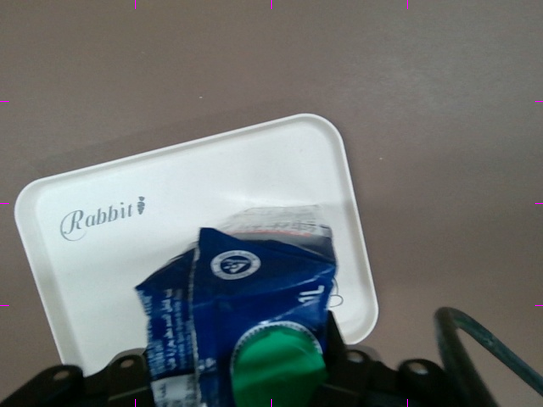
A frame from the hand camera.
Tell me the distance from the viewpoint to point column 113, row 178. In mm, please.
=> Estimated at 303 mm.
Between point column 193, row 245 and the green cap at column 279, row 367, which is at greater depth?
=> It would be point column 193, row 245.
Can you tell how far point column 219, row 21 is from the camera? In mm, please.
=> That's 291 mm.
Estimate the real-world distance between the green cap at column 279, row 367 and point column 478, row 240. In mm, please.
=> That's roughly 280 mm.
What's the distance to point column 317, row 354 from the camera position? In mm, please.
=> Its depth is about 110 mm.
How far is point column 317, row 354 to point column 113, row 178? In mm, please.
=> approx 264 mm
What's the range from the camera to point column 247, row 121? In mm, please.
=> 299 mm or so.
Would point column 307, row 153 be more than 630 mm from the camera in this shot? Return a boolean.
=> False
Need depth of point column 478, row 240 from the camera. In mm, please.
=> Depth: 309 mm.
